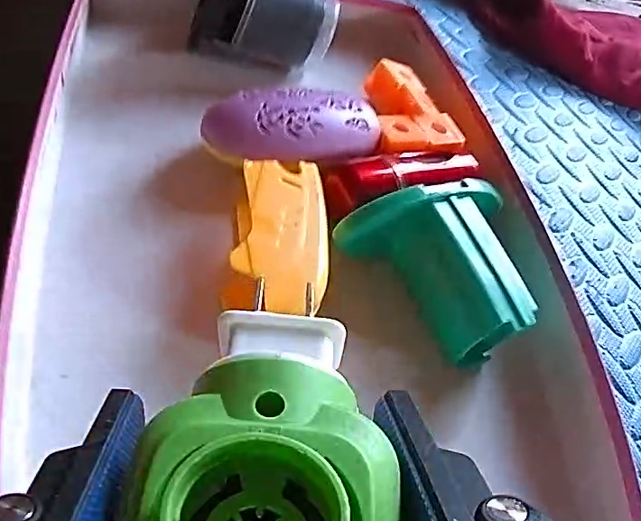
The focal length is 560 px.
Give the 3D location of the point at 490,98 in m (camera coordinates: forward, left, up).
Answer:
(0.320, -0.106, 0.098)

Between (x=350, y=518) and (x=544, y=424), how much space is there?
0.135 metres

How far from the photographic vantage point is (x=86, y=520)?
75 mm

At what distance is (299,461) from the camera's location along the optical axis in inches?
3.20

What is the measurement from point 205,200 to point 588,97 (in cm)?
32.2

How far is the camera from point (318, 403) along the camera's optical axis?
0.095 meters

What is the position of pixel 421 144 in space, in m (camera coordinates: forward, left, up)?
(0.227, -0.043, 0.048)

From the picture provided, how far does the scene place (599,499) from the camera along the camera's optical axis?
16.1 centimetres

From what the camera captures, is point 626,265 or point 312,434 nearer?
point 312,434

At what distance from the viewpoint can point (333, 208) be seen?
20.2 centimetres

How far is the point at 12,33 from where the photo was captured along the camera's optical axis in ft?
0.830

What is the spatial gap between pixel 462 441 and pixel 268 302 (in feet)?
0.271

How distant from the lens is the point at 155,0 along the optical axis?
257mm

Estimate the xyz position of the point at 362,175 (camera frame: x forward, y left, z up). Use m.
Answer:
(0.200, -0.015, 0.031)

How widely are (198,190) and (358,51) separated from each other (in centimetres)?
14.6

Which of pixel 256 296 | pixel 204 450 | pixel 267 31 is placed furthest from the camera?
pixel 267 31

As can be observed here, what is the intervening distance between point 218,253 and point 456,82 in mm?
153

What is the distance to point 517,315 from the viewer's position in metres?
0.171

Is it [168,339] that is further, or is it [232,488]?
[168,339]

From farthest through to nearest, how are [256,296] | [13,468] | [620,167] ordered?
[620,167] → [256,296] → [13,468]

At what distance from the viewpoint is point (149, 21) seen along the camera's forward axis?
0.855ft

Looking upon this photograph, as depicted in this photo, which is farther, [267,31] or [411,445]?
[267,31]

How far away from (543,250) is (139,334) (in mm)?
152
